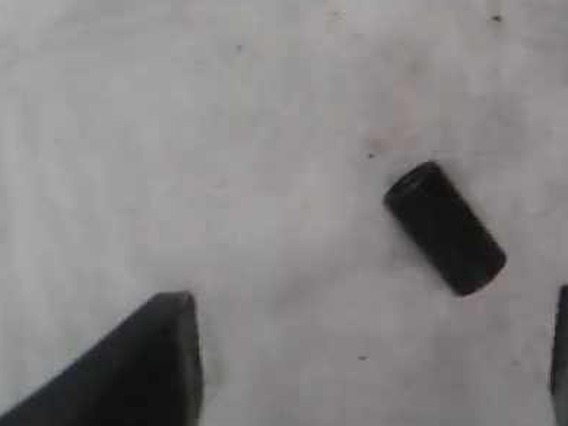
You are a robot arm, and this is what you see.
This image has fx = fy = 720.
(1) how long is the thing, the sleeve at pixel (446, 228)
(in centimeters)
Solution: 3.7 cm
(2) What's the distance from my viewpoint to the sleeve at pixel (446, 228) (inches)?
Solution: 7.4 in
